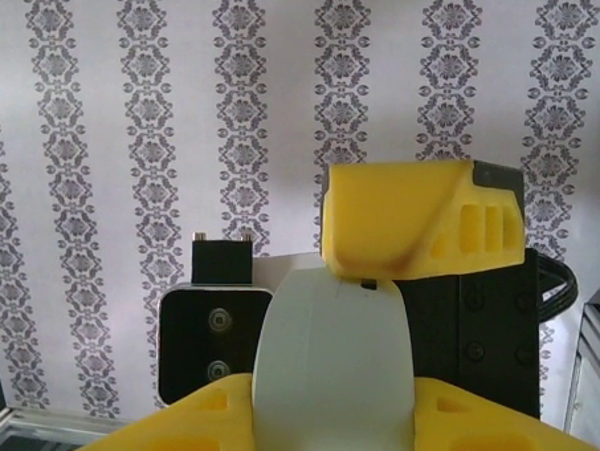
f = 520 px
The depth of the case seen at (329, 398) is 3.3 inches.
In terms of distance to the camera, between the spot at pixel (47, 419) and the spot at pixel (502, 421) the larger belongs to the spot at pixel (47, 419).
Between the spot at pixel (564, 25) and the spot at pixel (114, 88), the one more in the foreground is the spot at pixel (564, 25).
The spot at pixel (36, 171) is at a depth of 31.1 inches.
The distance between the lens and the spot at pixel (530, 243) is 26.9 inches.
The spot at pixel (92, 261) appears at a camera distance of 32.4 inches.
